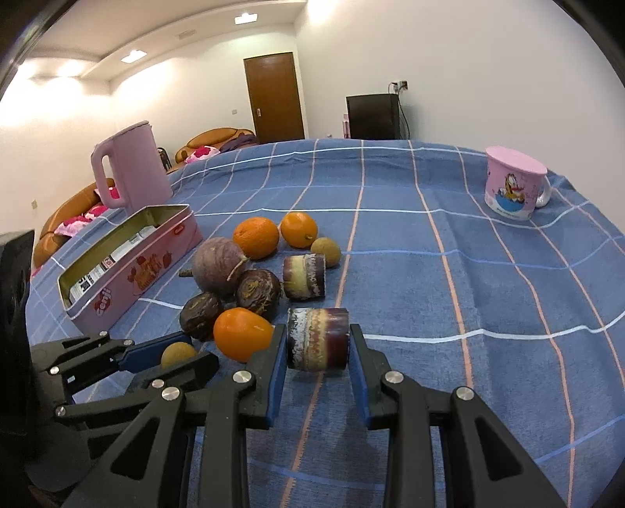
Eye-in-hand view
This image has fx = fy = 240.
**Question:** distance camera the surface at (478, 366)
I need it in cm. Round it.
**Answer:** Close to 11 centimetres.

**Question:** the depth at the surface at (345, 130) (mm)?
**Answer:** Around 2115 millimetres.

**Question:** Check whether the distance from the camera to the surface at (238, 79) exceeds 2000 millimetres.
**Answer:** Yep

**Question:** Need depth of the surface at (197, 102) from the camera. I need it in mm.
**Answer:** Looks like 3045 millimetres.

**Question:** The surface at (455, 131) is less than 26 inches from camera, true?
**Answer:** Nope

